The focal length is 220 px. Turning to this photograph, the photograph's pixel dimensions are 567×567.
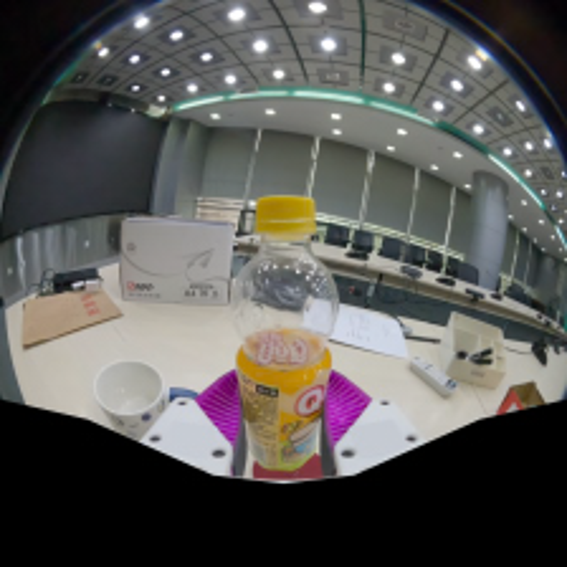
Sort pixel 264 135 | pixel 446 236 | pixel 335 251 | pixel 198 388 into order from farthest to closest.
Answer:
pixel 446 236 → pixel 264 135 → pixel 335 251 → pixel 198 388

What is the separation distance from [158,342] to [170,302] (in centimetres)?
18.4

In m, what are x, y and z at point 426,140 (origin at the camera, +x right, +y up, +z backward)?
(2.613, 2.608, -2.719)

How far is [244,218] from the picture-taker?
500.1cm

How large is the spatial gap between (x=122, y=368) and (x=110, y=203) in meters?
4.115

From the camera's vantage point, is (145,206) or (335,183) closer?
(145,206)

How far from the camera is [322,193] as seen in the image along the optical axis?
486.5cm

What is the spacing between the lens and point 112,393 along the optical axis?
0.187 metres

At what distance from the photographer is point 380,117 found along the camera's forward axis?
2.607 m

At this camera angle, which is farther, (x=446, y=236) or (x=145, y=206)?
(x=446, y=236)

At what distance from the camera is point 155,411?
170 millimetres

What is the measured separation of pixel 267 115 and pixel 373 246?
148.10 inches

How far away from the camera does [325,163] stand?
4.642m

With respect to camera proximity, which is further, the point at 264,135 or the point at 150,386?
the point at 264,135

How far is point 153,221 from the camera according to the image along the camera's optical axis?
0.463 m

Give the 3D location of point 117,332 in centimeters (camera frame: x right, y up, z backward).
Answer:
(-35.9, -10.8, -36.7)

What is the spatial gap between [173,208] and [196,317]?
14.438ft

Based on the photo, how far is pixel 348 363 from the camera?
0.435 meters

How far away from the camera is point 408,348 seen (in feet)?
1.691

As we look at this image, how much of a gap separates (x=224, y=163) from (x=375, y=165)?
12.274 feet

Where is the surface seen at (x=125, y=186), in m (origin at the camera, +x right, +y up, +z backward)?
(-2.930, 1.789, -2.977)

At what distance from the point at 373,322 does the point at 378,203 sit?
513.4 cm

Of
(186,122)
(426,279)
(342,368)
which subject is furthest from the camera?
(186,122)
